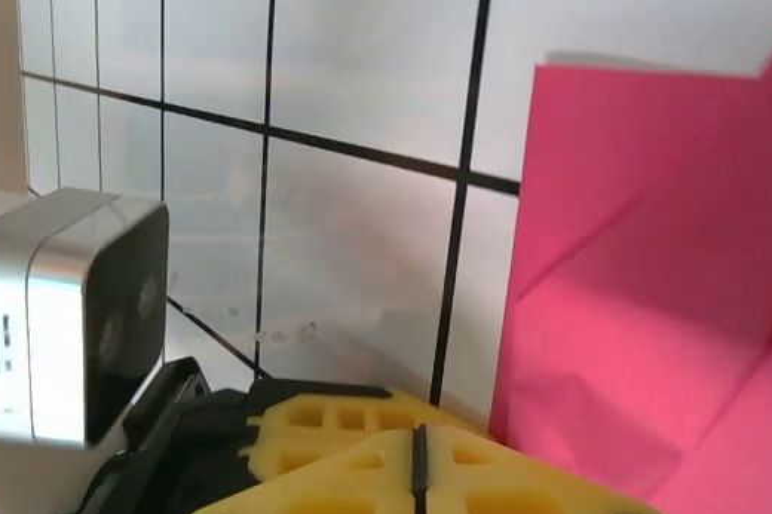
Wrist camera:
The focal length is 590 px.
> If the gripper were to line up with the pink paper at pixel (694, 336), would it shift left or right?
The pink paper at pixel (694, 336)? right.
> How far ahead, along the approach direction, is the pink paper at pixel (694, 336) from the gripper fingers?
2.8 cm from the fingertips.
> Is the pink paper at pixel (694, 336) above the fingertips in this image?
Yes.
